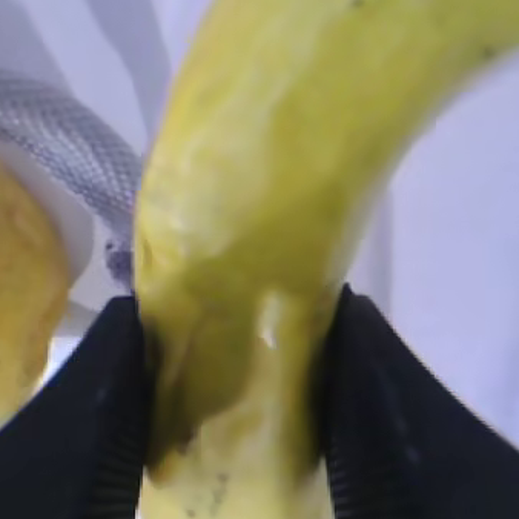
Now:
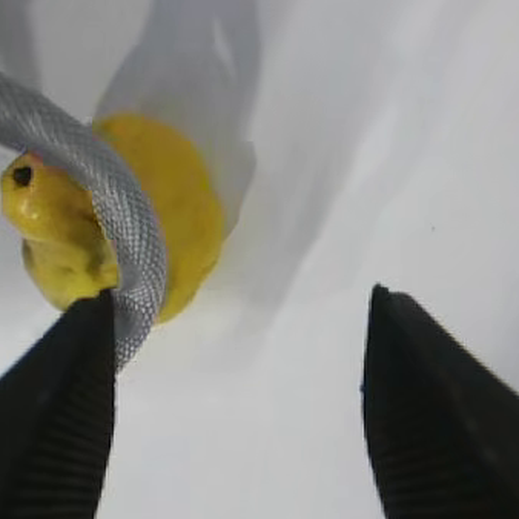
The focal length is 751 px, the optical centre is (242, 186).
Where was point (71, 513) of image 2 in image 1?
on the gripper
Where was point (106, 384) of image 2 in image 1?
on the gripper
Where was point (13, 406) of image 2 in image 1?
on the gripper
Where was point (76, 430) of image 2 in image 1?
on the gripper
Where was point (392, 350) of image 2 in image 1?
on the gripper
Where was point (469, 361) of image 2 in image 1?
on the gripper
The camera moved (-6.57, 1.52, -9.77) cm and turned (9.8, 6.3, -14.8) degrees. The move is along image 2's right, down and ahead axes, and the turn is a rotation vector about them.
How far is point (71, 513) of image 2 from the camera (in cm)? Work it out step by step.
Same point in image 1: it moves with the camera, so can't triangulate
Estimated depth ≈ 9.5 cm
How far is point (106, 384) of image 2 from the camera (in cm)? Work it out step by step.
Same point in image 1: it moves with the camera, so can't triangulate
Estimated depth ≈ 11.3 cm
